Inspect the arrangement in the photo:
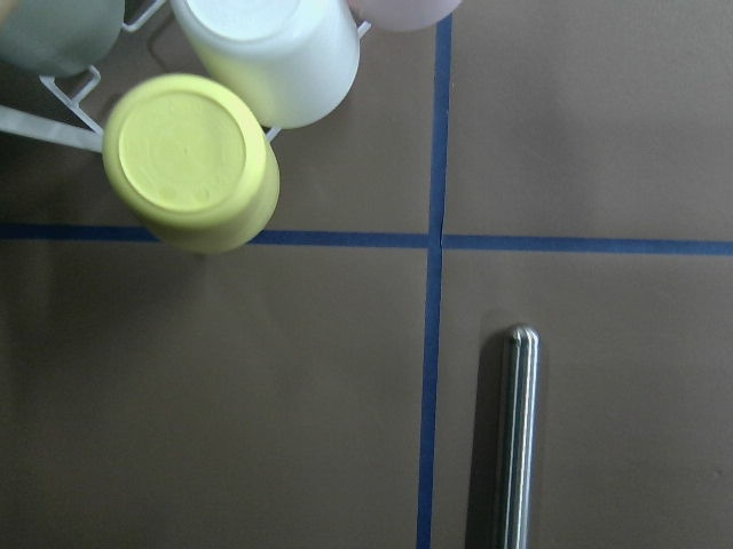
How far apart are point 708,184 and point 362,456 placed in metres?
0.305

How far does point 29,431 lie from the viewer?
0.358 m

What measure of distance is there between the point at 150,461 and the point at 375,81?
29.8cm

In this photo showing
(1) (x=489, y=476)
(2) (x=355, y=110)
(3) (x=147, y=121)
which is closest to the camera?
(3) (x=147, y=121)

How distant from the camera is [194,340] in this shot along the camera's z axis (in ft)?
1.176

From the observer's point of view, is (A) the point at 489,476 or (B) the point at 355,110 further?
(A) the point at 489,476

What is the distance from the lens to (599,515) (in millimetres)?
381

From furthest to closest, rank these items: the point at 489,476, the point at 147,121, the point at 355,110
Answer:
the point at 489,476, the point at 355,110, the point at 147,121

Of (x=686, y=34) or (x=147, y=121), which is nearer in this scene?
(x=147, y=121)

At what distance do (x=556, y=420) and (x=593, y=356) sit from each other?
5.2 cm

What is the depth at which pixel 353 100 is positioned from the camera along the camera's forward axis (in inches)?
13.78

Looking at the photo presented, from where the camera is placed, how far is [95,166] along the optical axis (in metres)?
0.345

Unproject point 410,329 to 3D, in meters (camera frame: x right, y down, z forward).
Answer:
(0.030, 0.036, 0.365)

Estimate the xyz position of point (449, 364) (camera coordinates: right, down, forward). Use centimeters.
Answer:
(5.7, 6.0, 36.7)

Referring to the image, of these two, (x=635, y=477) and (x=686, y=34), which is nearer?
(x=686, y=34)

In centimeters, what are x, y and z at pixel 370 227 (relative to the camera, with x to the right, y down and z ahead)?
(0.2, -3.4, 35.8)

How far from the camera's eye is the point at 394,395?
1.208 feet

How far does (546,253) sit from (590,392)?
10.3 cm

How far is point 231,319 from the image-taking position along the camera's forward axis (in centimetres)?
35.9

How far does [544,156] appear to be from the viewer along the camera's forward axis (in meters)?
0.359

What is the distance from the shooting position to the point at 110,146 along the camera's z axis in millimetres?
212

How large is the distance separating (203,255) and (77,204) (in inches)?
3.42

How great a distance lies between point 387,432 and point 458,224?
15.2 cm
